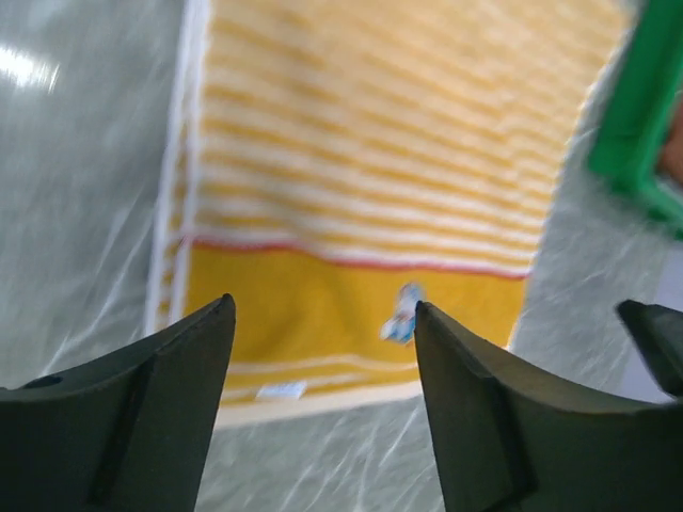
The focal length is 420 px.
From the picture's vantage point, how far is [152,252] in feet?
0.72

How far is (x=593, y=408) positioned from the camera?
0.161ft

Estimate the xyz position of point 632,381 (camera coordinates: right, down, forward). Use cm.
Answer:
(47.3, 19.9, 66.8)

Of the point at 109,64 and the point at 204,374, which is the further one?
the point at 109,64

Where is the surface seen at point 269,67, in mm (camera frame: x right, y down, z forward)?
(-37, -99, 216)

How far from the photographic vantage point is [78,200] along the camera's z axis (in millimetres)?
196

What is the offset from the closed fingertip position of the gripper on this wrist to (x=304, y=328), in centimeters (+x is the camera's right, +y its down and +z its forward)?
(-1.7, 2.7, 12.1)

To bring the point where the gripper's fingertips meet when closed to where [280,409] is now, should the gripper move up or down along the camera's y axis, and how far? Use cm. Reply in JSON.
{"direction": "down", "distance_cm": 8.7}

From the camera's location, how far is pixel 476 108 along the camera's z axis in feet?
1.04

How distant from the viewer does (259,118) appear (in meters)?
0.22

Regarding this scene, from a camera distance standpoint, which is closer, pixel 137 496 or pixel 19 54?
pixel 137 496

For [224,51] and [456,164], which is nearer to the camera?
[224,51]

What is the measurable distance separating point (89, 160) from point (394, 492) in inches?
15.08

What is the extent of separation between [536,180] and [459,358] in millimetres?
341

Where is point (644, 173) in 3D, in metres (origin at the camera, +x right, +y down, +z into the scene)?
(0.280, -0.079, 0.380)

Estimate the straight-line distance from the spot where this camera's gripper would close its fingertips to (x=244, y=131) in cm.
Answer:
11.6

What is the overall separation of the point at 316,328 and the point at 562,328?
372 millimetres

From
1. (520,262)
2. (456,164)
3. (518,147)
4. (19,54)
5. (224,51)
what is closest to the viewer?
(19,54)

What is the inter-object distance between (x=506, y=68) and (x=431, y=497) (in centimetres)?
42.3

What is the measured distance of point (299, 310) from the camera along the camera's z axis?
264 mm

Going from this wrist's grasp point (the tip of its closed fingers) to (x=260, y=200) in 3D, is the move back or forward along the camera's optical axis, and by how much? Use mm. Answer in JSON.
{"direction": "forward", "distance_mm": 88}

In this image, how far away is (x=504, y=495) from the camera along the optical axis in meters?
0.07

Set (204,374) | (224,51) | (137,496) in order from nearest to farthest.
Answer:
1. (137,496)
2. (204,374)
3. (224,51)

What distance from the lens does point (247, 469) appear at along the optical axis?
295 millimetres

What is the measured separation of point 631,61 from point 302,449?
479 millimetres

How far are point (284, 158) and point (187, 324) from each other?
14.1 cm

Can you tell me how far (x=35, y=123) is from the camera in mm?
180
